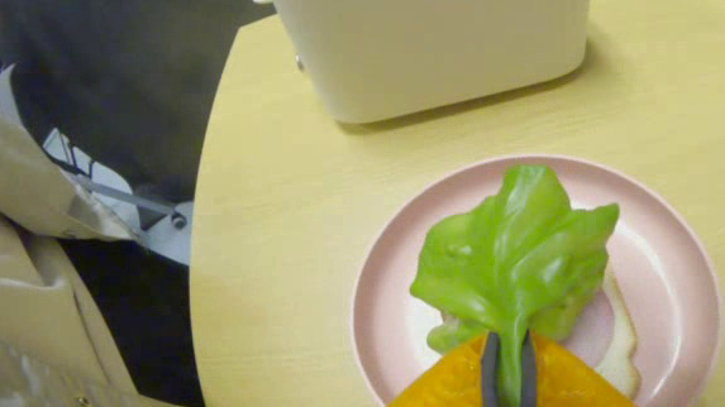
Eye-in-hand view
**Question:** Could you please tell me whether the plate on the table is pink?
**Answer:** Yes, it is pink.

**Question:** Is point [243, 397] less than 50 cm out from the lens? (yes/no)
**Answer:** yes

**Question:** quick q: the cream toaster at [434, 13] under 12 cm from the cam? (yes/no)
**Answer:** no

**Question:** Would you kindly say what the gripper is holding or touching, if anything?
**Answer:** A green lettuce-like leaf

**Question:** does the pink plate at [676, 266] exceed 10 cm in distance from the camera
(yes/no)
**Answer:** yes

**Question:** From the camera's point of view, how much farther is point [209, 132] than the wooden table at [706, 87]?
**Answer:** 15.4 cm behind.

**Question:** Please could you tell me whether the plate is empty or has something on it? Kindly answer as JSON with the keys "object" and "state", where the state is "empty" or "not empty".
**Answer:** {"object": "plate", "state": "not empty"}

